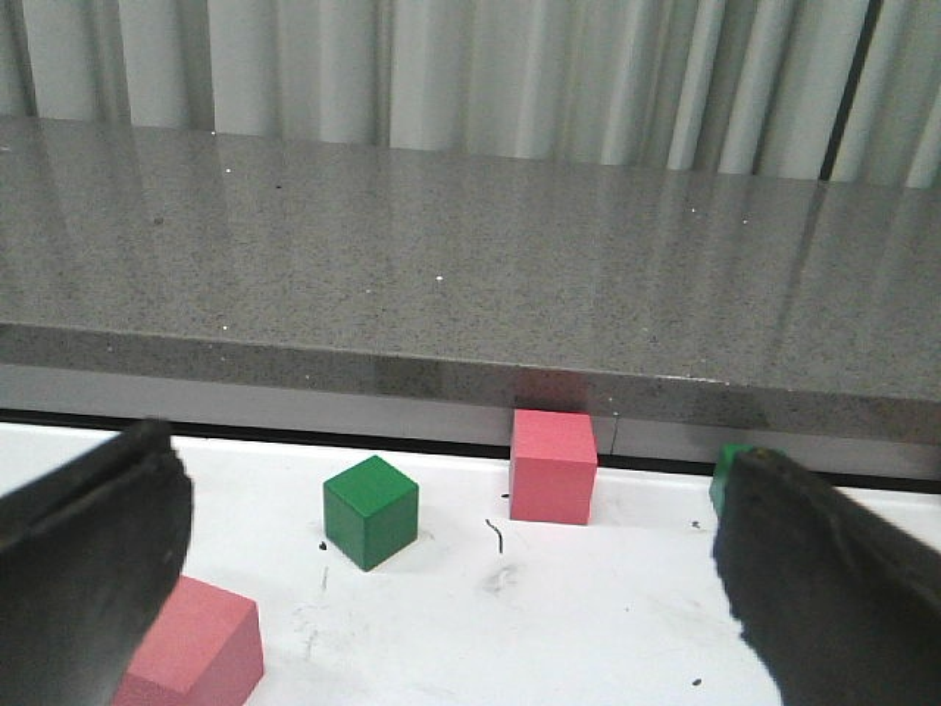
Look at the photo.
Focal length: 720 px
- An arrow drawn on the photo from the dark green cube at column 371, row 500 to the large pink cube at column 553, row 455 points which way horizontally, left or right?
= right
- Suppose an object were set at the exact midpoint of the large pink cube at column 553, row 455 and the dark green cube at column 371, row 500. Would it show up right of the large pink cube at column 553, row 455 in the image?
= no
